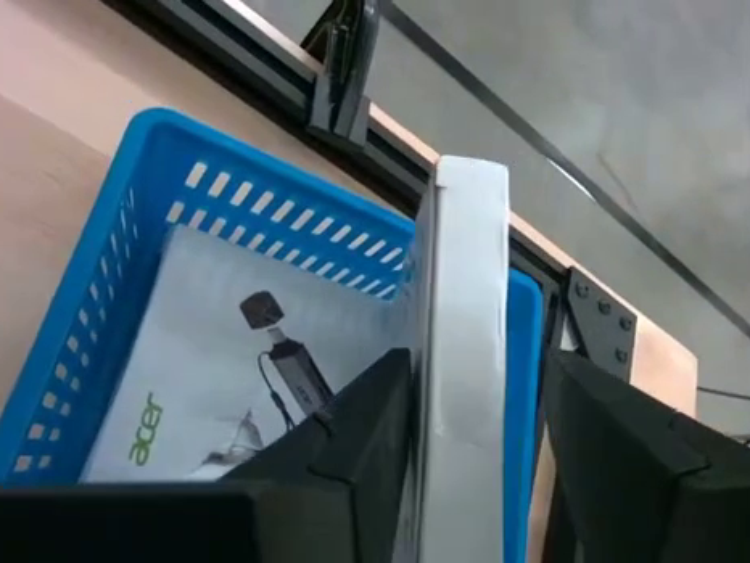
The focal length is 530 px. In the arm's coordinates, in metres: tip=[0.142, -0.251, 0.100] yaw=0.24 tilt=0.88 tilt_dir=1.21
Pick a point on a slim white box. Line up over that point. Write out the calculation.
Slim white box: pixel (464, 306)
Going straight down, the gripper lands at: (489, 375)
Offset right in the image ≈ -0.011 m
Offset up in the image ≈ 0.012 m
Image right, in the arm's axes = (cos(yaw), sin(yaw)) = (cos(0.24), sin(0.24)) = (0.971, 0.238)
Image up, in the arm's axes = (-sin(yaw), cos(yaw)) = (-0.238, 0.971)
Move = offset right * image right + offset up * image up = -0.011 * (0.971, 0.238) + 0.012 * (-0.238, 0.971) = (-0.014, 0.009) m
Goal = tip + move = (0.142, -0.251) + (-0.014, 0.009) = (0.128, -0.242) m
Distance to move = sqrt((-0.014)^2 + 0.009^2) = 0.017 m
Already lined up (within 0.02 m)? 0.017 < 0.02, so yes
